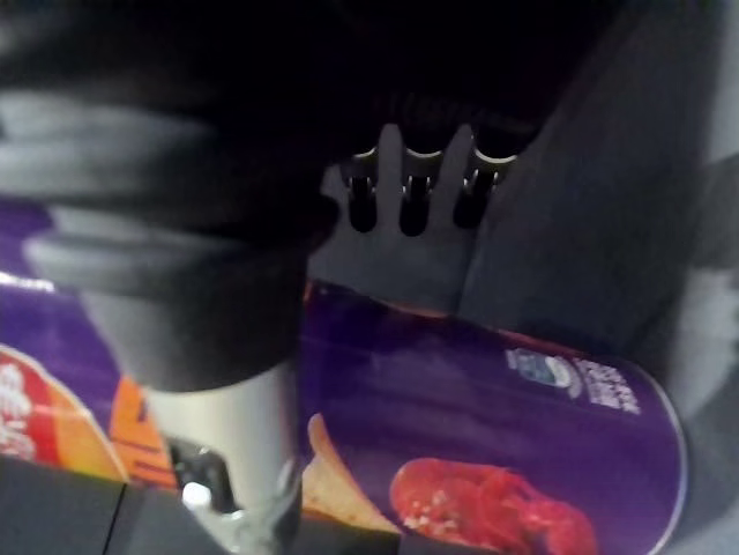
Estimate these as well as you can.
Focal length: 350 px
How far does the spot at [37, 436] lie from the point of view of this shot? [inches]
3 inches.
depth of the spot at [27, 398]
[inches]
3 inches.
When you look at this picture and think about how far things are from the camera, which would you say is nearer, the spot at [107, 385] or the spot at [201, 117]?
The spot at [201, 117].
Is distance camera to the spot at [29, 297] smaller than 2 inches?
No.
